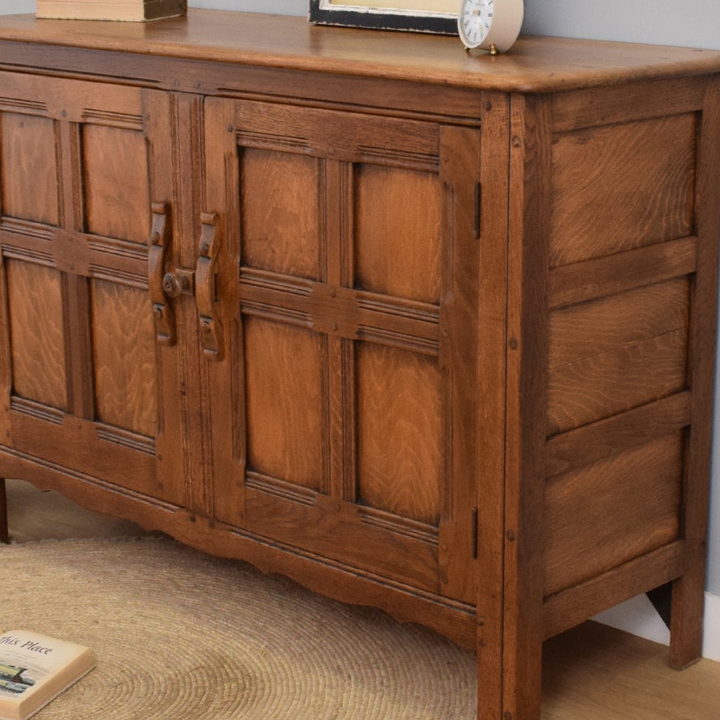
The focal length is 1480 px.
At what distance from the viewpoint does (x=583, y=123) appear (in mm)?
2047

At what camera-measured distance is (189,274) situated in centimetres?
245

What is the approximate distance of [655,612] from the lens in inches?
101

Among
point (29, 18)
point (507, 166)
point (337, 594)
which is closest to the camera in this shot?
point (507, 166)

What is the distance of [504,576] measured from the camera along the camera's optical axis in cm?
213

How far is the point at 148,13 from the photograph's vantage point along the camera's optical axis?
2768 millimetres

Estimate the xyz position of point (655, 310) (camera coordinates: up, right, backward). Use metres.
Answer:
(0.08, 0.45, -2.27)

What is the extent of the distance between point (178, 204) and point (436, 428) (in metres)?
0.61

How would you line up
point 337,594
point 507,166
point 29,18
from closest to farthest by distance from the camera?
1. point 507,166
2. point 337,594
3. point 29,18

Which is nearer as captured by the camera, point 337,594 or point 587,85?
point 587,85

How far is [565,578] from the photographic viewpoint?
7.31 ft

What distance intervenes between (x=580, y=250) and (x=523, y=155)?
0.21 metres

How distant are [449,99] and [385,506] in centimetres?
64

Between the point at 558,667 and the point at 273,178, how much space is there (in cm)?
93

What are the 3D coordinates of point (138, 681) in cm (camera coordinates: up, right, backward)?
(-52, -36, -239)

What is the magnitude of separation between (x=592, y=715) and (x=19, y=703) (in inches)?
34.5

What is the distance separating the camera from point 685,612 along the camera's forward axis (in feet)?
8.08

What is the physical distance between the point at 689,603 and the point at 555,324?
2.09ft

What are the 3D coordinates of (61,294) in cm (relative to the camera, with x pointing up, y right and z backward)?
(12, -55, -271)

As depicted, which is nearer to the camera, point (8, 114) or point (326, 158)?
point (326, 158)

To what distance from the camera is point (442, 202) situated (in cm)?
209

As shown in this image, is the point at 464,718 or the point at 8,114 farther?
the point at 8,114

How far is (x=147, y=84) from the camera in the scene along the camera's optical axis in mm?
2449
